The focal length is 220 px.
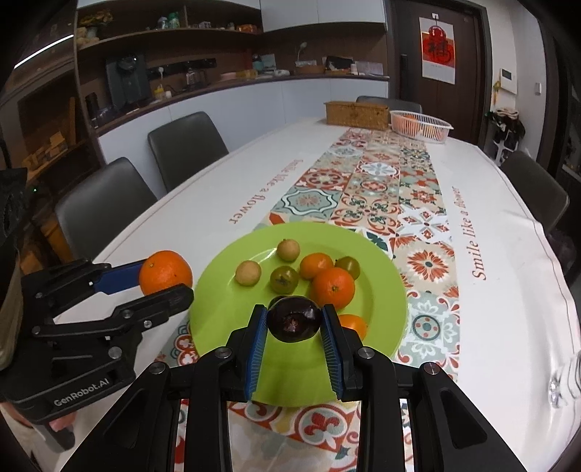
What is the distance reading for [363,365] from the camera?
7.3 cm

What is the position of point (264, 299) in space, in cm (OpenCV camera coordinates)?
(-3.1, 5.2, 22.9)

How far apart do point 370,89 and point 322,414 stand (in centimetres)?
189.5

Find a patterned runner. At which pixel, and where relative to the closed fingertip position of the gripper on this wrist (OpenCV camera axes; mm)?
(381, 182), offset (174, -172, 279)

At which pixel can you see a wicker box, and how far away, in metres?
(356, 114), 0.738 metres

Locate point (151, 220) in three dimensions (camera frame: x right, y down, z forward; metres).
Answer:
(-0.293, -0.060, 0.391)

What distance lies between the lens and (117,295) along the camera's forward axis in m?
0.252

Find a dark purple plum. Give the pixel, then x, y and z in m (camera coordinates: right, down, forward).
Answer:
(293,320), at (0.000, 0.037, 0.114)

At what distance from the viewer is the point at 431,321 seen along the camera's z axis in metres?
0.190

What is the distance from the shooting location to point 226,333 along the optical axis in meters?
0.197

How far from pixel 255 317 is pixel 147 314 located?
0.198ft

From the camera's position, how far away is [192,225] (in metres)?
0.359

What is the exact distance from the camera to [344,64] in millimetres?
1383

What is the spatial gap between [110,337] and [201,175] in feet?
1.738

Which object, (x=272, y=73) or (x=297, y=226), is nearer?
(x=297, y=226)

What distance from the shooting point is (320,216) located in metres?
0.336

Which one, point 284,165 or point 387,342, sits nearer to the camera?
point 387,342

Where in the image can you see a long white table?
(508,291)

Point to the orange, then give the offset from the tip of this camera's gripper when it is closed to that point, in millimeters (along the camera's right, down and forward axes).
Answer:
(165, 272), offset (-83, -22, -4)

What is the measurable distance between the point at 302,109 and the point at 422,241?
71.45 inches

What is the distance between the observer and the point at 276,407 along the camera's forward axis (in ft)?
0.495

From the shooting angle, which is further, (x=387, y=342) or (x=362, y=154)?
(x=362, y=154)
